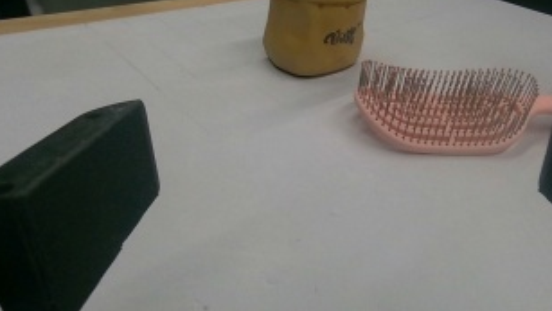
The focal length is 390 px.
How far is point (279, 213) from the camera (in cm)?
19.2
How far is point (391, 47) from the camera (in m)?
0.39
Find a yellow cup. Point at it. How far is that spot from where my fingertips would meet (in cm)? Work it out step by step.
Where the fingertips would meet: at (346, 122), depth: about 10.8 cm
Yellow cup: at (313, 18), depth: about 28.8 cm
Ahead = object depth - fingertip depth = 28.8 - 10.8 = 18.0 cm
Right of the fingertips: about -1.7 cm
Down from the fingertips: about -8.4 cm
Distance = sqrt(ahead^2 + right^2 + down^2) = sqrt(18.0^2 + (-1.7)^2 + (-8.4)^2) = 19.9 cm
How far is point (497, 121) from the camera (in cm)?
25.3
